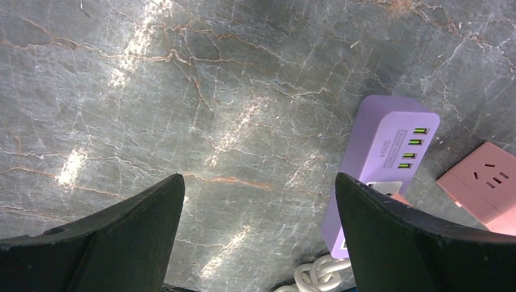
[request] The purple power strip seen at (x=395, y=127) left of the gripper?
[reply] No
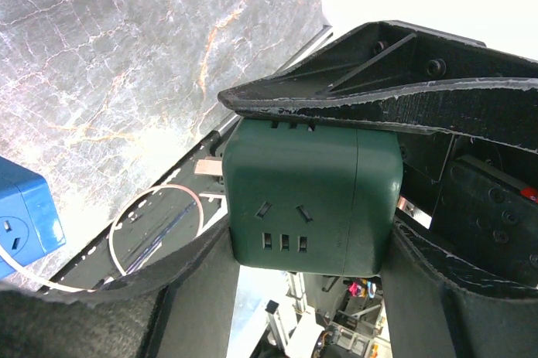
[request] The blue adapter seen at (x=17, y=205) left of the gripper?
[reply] Yes
